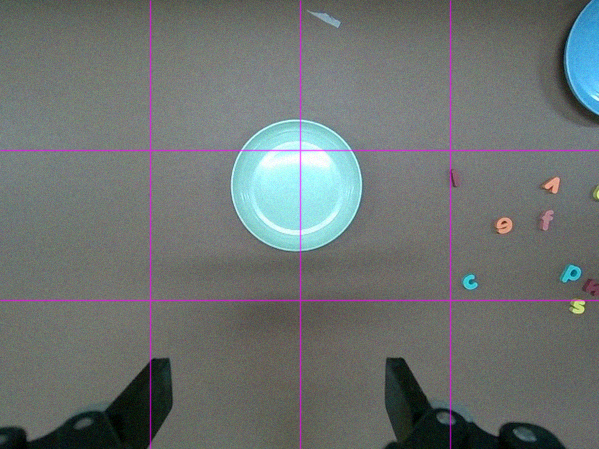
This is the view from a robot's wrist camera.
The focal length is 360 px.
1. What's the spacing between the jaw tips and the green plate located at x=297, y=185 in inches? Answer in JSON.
{"result_in": 16.6}
